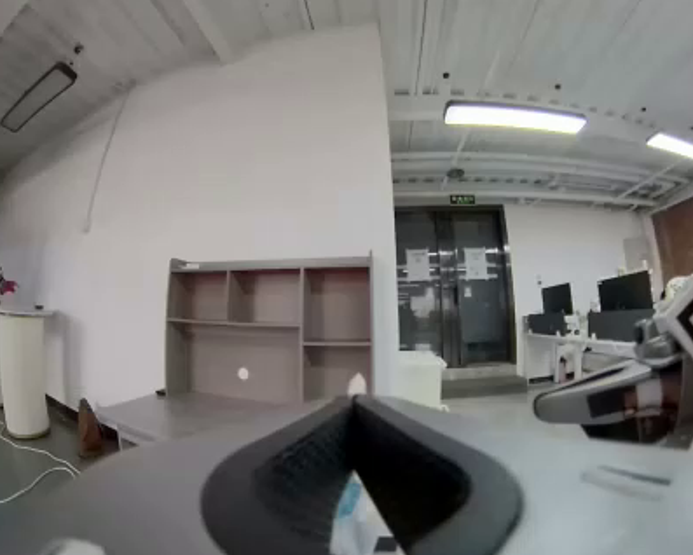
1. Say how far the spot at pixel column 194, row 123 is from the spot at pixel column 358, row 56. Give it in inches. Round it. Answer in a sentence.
The direct distance between the spot at pixel column 194, row 123 and the spot at pixel column 358, row 56 works out to 41 in.
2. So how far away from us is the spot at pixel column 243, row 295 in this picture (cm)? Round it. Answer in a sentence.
The spot at pixel column 243, row 295 has a depth from the camera of 108 cm.
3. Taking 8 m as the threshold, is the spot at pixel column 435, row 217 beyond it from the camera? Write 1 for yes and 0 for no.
0
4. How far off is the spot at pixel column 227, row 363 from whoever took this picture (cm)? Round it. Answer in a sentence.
The camera is separated from the spot at pixel column 227, row 363 by 105 cm.
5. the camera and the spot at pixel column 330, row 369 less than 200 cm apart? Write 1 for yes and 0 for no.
1
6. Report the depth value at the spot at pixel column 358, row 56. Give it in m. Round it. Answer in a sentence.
The spot at pixel column 358, row 56 lies at roughly 1.23 m from the camera.
